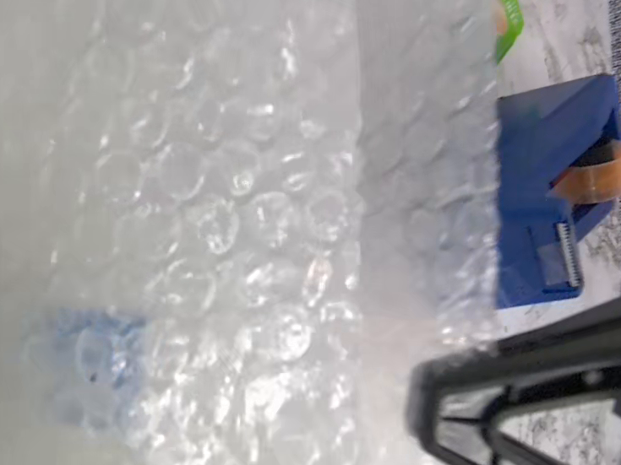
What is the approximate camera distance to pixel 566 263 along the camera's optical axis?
274 mm

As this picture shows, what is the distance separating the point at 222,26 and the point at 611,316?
0.341 feet

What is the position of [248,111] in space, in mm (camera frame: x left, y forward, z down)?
(10, 87, -17)

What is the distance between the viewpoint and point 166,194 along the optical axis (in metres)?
0.087

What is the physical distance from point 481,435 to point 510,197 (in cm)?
17.5

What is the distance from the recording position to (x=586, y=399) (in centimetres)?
12.4

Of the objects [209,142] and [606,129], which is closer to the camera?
[209,142]

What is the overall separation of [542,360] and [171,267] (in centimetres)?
7.8

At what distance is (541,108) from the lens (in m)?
0.355

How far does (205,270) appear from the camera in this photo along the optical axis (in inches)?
3.41

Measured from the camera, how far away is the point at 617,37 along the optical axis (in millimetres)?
746

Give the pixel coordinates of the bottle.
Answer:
[93, 378]

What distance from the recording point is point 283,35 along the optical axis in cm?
9.1

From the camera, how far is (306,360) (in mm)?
91

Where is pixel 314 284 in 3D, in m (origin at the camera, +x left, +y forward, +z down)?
(0.000, 0.091, 0.008)
